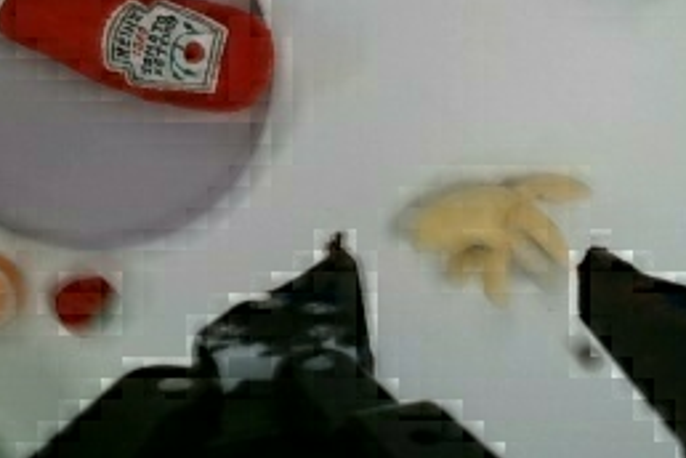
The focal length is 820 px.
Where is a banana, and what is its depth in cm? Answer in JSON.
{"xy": [490, 225], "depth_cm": 59.3}
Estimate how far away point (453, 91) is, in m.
0.590
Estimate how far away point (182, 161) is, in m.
0.584
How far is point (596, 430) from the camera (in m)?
0.597
